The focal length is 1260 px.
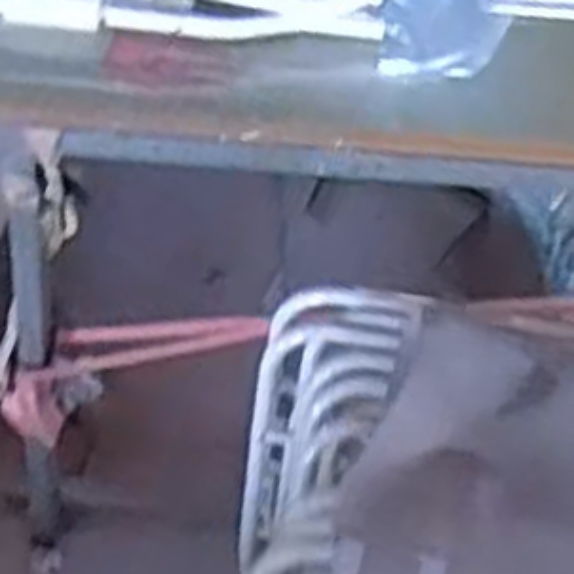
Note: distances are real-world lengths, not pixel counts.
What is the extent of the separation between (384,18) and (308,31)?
0.080 metres

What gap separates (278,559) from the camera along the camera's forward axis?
1.187 metres

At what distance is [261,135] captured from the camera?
114.7cm

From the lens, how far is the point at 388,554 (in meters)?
1.164

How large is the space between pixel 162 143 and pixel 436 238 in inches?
39.21

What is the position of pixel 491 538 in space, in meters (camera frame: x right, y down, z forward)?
(0.179, 0.220, 1.171)

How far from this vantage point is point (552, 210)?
1.953m

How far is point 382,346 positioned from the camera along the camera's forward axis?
131.7 centimetres

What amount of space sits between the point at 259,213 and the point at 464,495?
3.082ft

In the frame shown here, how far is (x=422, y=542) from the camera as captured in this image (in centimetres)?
116.8

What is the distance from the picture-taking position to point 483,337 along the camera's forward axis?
4.214 ft

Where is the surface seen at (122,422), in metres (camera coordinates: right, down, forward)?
(-0.227, 0.185, 1.755)

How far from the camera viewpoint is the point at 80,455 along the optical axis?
1.749 metres

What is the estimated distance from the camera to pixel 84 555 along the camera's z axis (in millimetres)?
1627

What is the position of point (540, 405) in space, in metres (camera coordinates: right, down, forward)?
(0.240, 0.110, 1.248)
